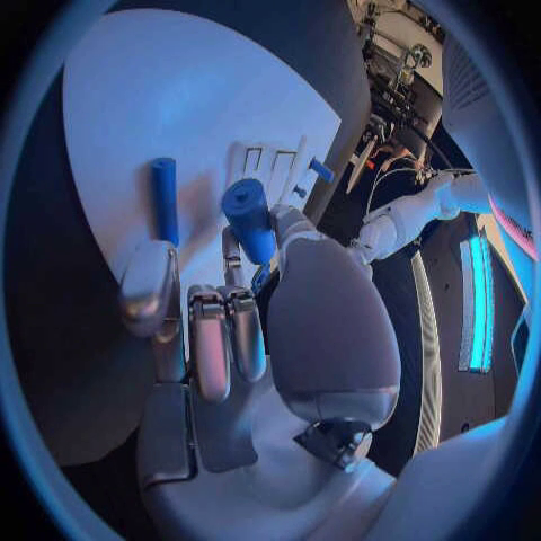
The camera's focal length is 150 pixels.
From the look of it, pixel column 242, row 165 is 119 millimetres from the camera.
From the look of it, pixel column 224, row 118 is 89 millimetres from the camera.
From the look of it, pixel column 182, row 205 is 105 millimetres from the camera.
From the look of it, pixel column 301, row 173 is 237 millimetres from the camera.
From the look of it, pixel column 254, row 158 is 122 millimetres from the camera.
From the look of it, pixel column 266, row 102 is 105 millimetres from the camera.
